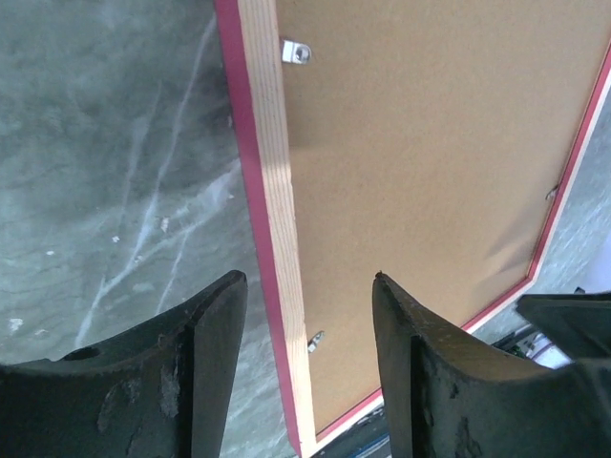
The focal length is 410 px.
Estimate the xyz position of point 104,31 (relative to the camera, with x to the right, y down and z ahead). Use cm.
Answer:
(-6.5, -6.4, 13.6)

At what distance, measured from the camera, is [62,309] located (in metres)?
0.173

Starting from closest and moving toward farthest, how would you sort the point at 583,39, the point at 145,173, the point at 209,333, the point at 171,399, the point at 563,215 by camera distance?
1. the point at 171,399
2. the point at 209,333
3. the point at 145,173
4. the point at 583,39
5. the point at 563,215

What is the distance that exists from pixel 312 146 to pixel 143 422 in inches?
5.77

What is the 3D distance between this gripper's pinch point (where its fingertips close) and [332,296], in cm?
11.5

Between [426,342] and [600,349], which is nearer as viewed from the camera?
[426,342]

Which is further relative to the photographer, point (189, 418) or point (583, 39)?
point (583, 39)

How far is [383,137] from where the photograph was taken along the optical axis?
21.9 centimetres

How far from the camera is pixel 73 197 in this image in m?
0.155

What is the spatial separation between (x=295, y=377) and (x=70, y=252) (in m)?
0.162

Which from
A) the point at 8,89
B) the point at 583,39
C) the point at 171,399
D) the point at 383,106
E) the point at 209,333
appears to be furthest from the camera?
the point at 583,39

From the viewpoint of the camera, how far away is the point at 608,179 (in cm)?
52.1

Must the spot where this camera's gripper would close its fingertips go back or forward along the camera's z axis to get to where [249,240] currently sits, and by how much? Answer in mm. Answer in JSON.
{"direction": "forward", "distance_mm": 65}

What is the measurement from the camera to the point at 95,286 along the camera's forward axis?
0.176 m

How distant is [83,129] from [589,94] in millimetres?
381

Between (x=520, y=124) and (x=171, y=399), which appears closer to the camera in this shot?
(x=171, y=399)

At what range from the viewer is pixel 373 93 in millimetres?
200

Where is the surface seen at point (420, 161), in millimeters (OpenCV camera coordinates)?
(70, -41, 248)

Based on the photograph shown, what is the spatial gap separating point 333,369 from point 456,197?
0.155 m

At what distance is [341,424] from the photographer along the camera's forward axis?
14.10 inches

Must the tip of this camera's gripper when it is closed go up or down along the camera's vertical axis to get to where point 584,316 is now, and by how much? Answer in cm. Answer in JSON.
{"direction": "down", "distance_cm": 4.9}

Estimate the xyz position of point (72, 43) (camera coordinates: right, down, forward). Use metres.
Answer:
(-0.073, -0.058, 0.132)

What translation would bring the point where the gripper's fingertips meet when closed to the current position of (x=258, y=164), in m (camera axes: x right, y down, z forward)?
(-0.021, -0.046, 0.026)

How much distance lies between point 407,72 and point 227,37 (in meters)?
0.097

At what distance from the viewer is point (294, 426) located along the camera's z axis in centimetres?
30.7

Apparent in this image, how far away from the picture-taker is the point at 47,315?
170mm

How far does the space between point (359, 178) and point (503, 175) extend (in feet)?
0.512
